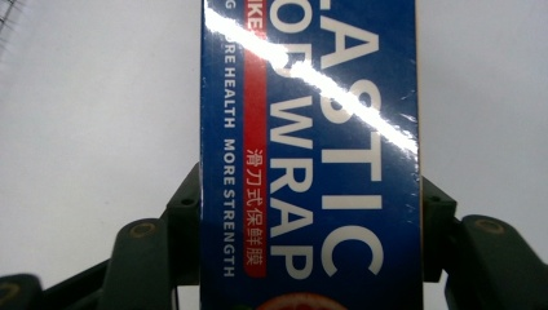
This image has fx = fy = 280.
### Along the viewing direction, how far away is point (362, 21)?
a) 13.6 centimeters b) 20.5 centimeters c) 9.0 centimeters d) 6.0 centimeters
d) 6.0 centimeters

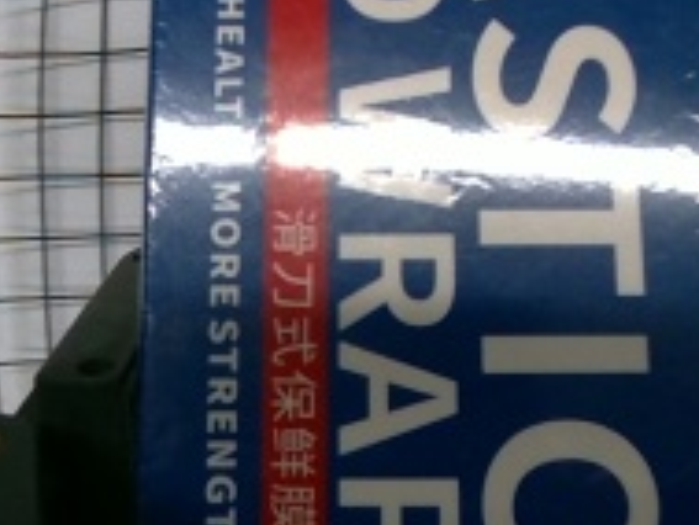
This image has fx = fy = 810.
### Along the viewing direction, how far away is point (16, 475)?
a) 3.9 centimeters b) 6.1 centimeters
b) 6.1 centimeters

